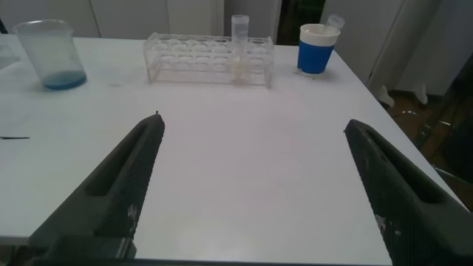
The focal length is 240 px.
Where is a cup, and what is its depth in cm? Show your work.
Location: (45, 35)
Edge pixels: (33, 63), (73, 41)
Size in the image = √((73 − 33)² + (63 − 41)²) = 46 px
Physical size ≈ 7.4 cm
Distance = focal length × physical size / size in the image = 240 × 7.4 / 46 = 38.6 cm
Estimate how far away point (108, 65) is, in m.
0.523
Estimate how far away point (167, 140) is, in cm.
33.8
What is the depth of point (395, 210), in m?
0.080
